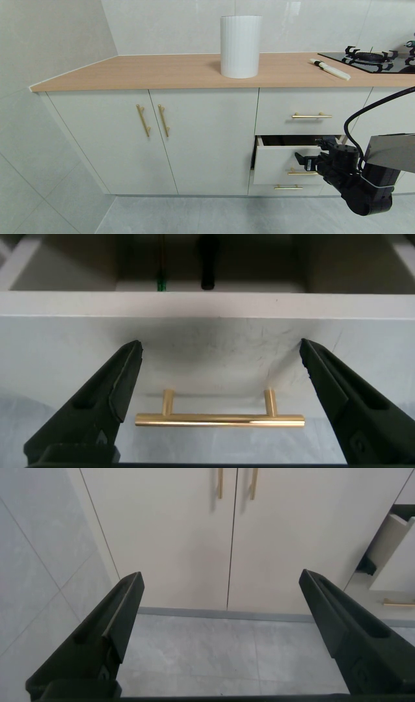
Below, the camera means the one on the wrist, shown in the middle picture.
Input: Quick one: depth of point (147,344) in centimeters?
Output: 13.8
